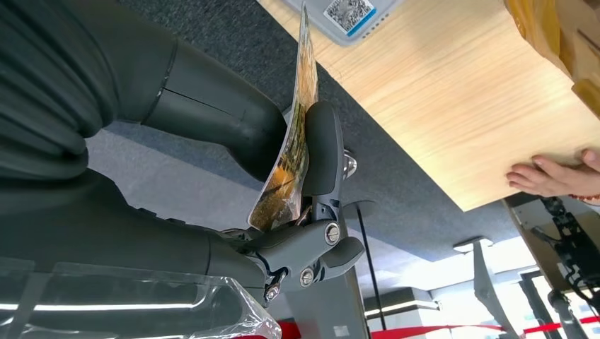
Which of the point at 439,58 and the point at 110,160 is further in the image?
the point at 110,160

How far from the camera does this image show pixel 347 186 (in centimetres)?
202.3

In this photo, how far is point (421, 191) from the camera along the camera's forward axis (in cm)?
221.1

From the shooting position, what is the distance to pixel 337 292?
1.00 metres

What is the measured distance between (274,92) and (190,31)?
15.03 inches

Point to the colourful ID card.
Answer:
[293,134]

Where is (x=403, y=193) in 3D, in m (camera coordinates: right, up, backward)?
(0.758, -0.149, -2.210)

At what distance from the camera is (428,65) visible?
0.850 ft

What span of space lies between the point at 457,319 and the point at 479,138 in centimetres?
611.4

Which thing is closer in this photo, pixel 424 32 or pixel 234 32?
pixel 424 32

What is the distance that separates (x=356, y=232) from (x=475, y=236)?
156.7cm

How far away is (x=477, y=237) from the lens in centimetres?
335.5

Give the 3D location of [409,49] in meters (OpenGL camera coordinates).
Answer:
(0.089, 0.100, -0.244)

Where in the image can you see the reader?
(347,12)

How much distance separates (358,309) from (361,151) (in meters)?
0.90

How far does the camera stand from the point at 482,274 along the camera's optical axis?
10.709 feet

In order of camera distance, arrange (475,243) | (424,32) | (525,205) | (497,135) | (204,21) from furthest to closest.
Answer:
(475,243) → (525,205) → (204,21) → (497,135) → (424,32)

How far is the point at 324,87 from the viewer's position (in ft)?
4.16

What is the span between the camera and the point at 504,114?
0.32m
